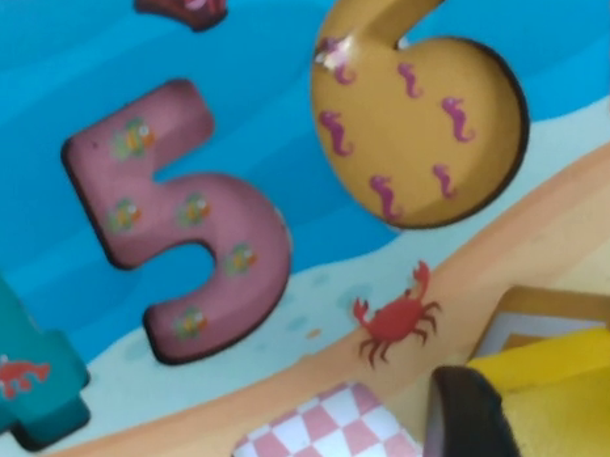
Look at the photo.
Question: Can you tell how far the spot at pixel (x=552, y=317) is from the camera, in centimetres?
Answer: Roughly 12.6 cm.

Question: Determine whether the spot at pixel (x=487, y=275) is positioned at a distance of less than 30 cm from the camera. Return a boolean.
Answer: True

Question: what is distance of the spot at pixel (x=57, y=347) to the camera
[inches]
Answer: Roughly 4.8 in.

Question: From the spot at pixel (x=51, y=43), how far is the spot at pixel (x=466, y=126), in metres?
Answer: Roughly 0.061 m.

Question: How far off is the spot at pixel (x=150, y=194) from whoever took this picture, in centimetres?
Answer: Roughly 11.8 cm.

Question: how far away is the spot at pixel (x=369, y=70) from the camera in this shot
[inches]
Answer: Roughly 4.6 in.

